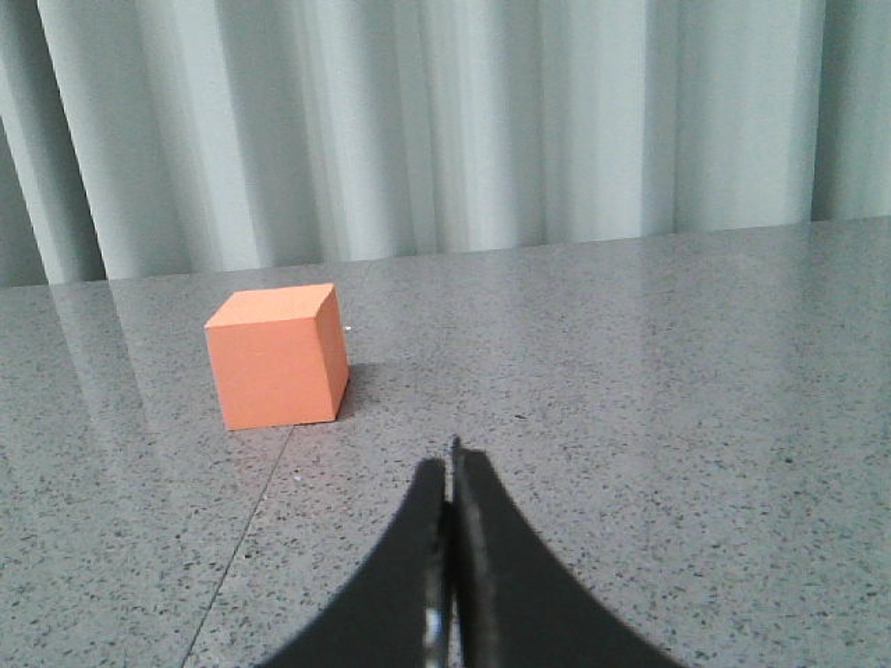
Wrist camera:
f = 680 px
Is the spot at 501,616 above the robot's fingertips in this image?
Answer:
No
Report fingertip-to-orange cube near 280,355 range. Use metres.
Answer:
About 0.266 m
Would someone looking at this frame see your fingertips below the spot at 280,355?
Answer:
Yes
